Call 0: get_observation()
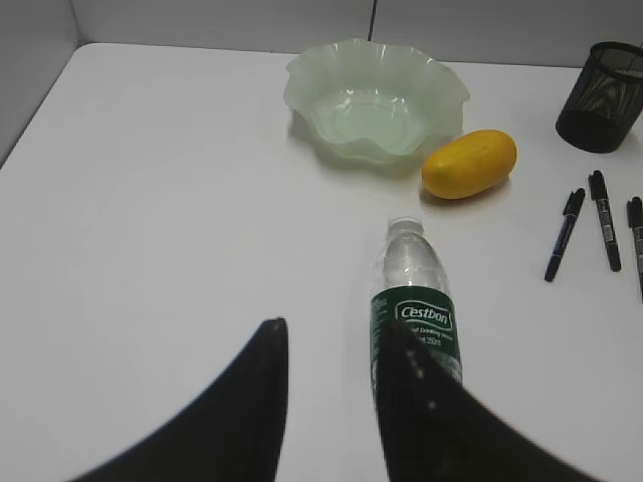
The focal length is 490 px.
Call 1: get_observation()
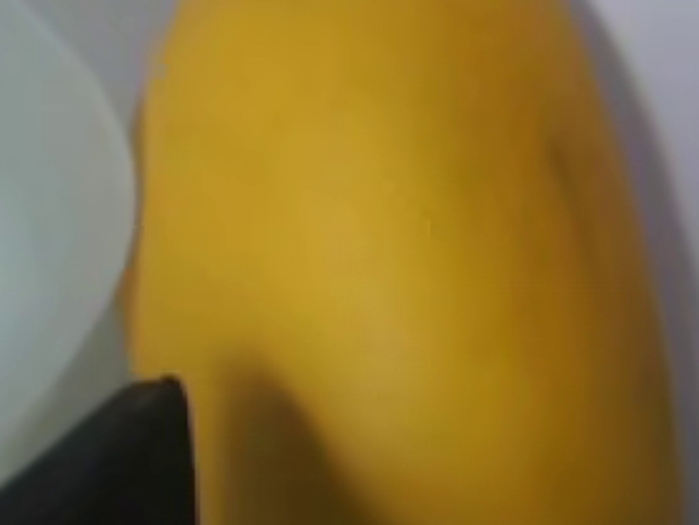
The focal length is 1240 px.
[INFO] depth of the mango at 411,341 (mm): 131
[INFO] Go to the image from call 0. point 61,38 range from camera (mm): 619
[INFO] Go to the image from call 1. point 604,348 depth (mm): 136
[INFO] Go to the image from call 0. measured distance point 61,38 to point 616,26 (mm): 740
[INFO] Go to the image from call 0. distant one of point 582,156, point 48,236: point 582,156
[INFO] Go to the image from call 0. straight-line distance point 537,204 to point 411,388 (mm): 488
